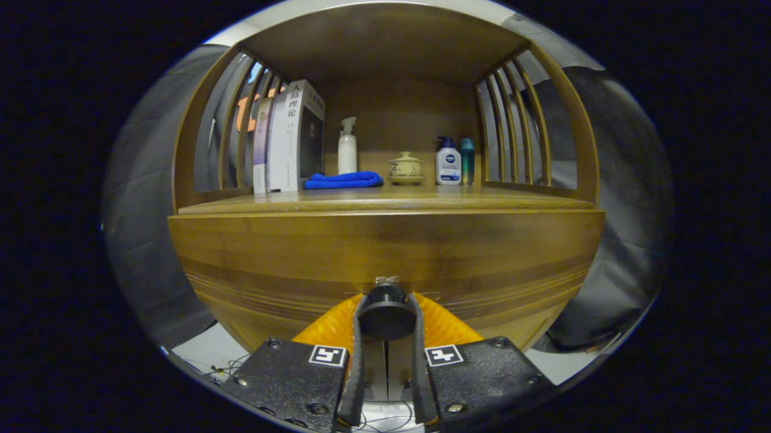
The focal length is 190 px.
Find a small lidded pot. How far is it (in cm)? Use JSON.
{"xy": [405, 168], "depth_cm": 39.0}
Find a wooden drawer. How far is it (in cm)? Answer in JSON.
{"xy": [385, 258], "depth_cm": 13.2}
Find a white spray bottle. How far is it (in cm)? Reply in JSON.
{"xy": [347, 147], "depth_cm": 40.8}
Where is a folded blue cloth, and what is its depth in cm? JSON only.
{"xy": [343, 180], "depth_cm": 33.0}
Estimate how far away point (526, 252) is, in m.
0.134
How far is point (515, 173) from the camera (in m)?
0.320
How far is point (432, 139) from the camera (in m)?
0.447
